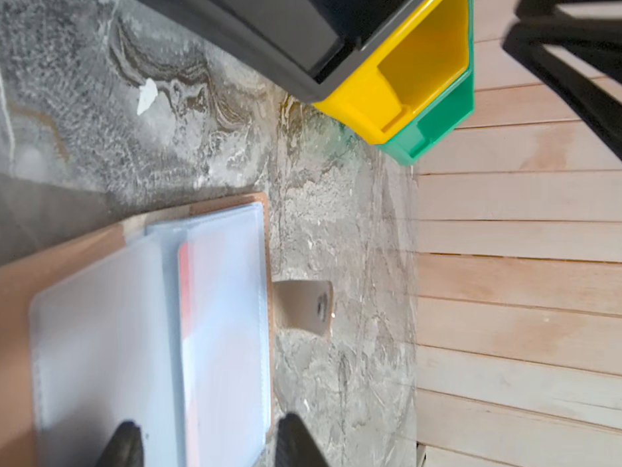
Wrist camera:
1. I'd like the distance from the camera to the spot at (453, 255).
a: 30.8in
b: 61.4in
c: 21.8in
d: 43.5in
a
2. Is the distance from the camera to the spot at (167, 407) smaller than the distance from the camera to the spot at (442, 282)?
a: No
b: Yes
b
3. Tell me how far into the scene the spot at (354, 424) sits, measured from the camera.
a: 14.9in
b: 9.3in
a
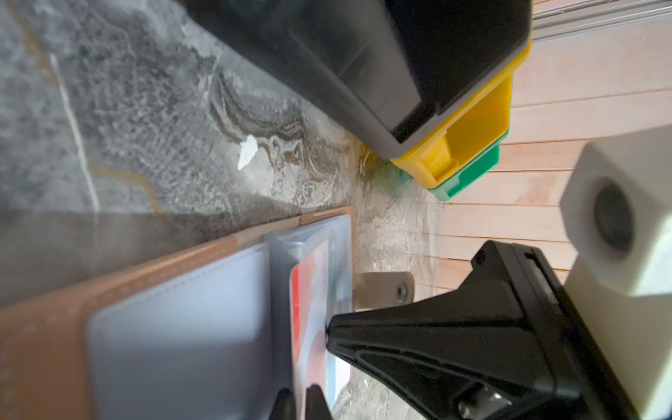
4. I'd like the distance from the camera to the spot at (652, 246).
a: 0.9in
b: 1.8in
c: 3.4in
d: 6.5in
c
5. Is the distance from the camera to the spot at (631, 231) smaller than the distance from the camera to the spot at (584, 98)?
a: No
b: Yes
b
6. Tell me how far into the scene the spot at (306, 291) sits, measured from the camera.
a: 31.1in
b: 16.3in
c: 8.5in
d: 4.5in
d
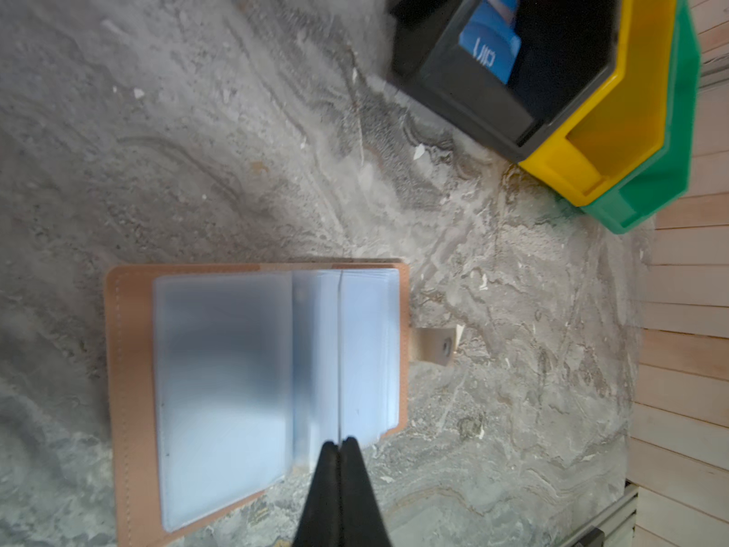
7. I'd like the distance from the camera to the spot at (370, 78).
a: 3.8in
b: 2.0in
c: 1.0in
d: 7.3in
d
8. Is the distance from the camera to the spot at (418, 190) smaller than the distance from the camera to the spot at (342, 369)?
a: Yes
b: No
b
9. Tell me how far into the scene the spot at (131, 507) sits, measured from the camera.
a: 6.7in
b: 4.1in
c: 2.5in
b
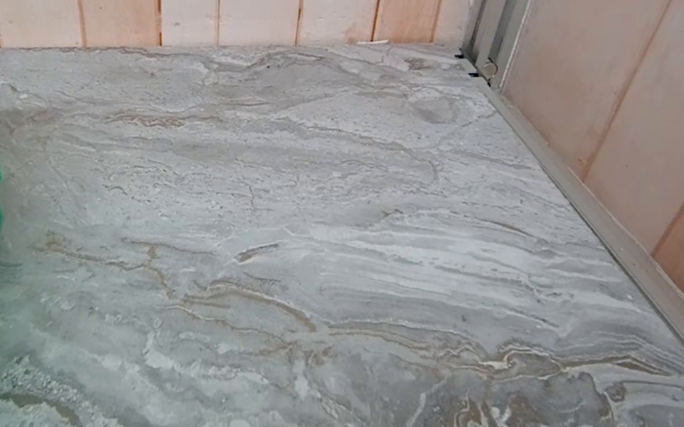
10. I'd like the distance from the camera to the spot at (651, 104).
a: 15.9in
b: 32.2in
a
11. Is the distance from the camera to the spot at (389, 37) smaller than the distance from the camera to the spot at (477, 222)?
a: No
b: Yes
a
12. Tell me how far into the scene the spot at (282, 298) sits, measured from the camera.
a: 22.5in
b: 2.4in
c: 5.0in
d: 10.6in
d
